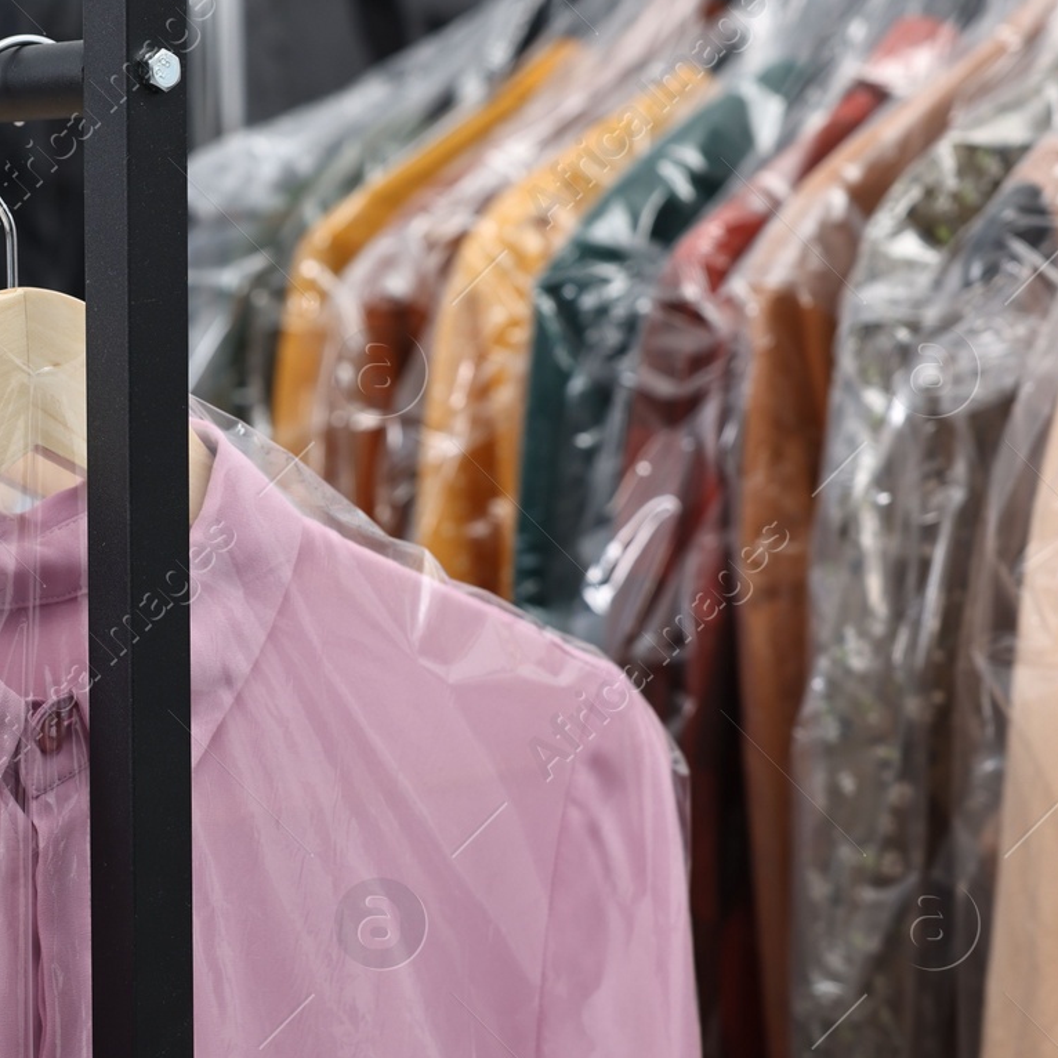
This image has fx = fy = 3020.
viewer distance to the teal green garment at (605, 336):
1.41 m
